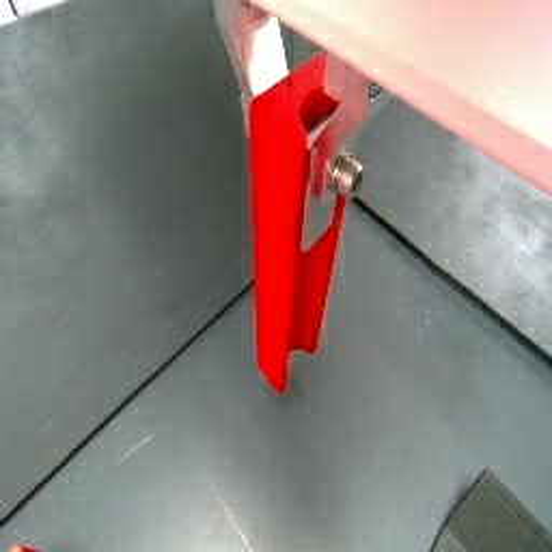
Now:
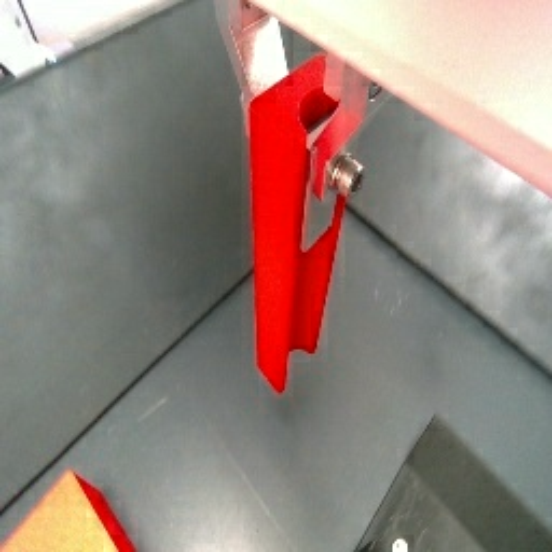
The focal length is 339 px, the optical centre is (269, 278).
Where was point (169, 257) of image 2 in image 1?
[156, 263]
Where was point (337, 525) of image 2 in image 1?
out of view
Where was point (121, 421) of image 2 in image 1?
[94, 464]
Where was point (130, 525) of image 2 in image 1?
out of view
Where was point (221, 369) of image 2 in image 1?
[217, 400]
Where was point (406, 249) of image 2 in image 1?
[435, 257]
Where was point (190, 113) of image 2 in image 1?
[183, 91]
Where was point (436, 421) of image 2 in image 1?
[486, 478]
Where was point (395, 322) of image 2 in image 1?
[424, 344]
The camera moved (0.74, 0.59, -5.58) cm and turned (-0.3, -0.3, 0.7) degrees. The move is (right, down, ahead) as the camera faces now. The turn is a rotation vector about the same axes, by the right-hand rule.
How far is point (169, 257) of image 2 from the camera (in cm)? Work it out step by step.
In image 1: (156, 263)
Lens distortion: small
Without the rotation = (156, 263) rotated by (0.3, 0.3, -0.7) degrees = (158, 263)
Shift in x = 158 - 169 = -11 px
Pixels from centre = 158 - 269 = -111 px
Depth = (focal length * move right - pixels from centre * move ahead) / shift = (339 * 0.74 - (-111) * (-5.58)) / (-11) = (250.86 - 619.38) / (-11) = -368.52 / (-11) = 33.5 cm
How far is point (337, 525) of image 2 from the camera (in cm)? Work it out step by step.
In image 1: out of view, so can't triangulate
Depth by eye ~ 26.5 cm
